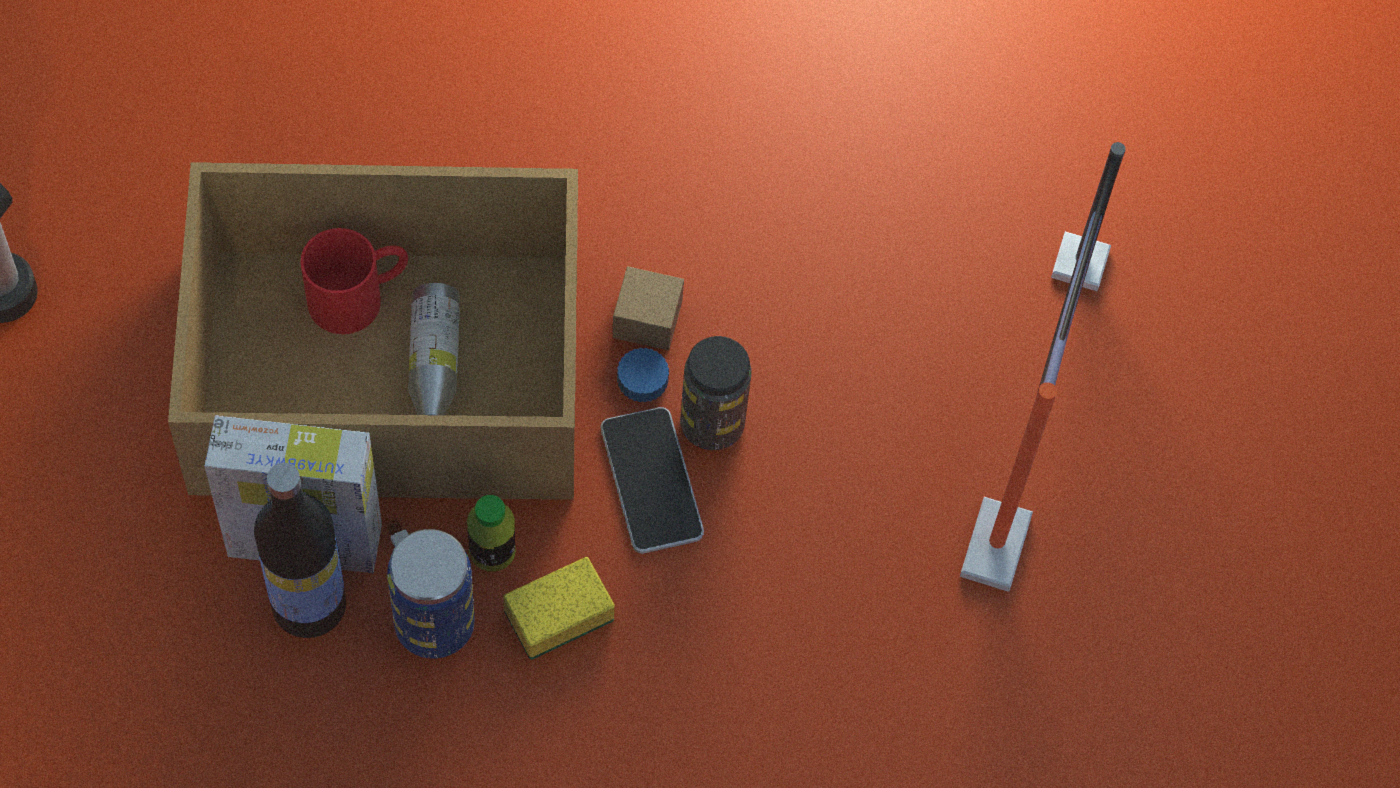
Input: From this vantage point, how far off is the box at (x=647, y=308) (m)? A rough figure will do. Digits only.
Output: 3.0
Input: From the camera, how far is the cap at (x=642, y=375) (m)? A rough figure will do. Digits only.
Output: 3.0
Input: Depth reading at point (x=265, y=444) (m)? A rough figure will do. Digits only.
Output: 2.7
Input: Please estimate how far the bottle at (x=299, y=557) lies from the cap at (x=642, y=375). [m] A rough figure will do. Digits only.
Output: 0.5
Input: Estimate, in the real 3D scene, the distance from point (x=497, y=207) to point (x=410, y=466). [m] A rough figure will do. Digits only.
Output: 0.3
